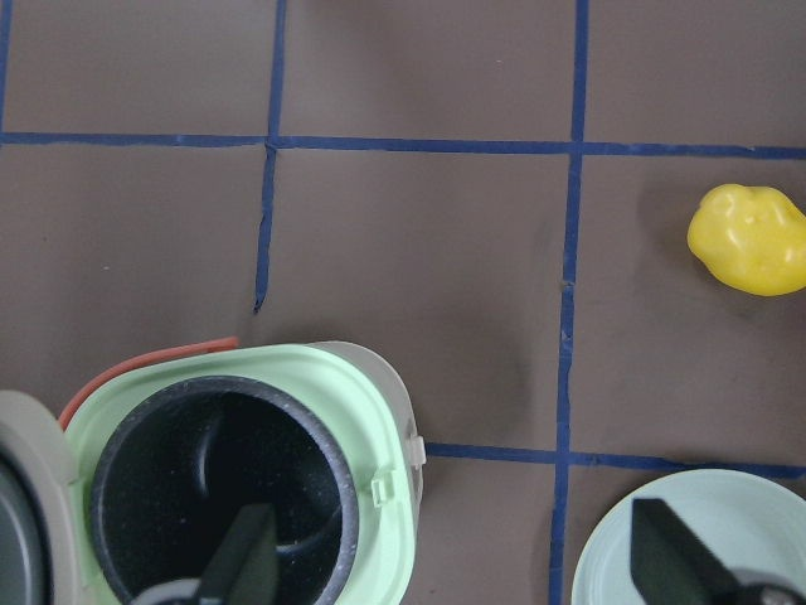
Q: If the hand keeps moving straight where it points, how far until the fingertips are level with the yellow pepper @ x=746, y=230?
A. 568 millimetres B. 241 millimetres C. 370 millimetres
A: B.
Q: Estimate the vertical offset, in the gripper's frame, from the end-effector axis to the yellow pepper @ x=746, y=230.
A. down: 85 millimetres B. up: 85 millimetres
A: B.
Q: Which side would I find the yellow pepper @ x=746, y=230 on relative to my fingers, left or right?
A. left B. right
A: B.
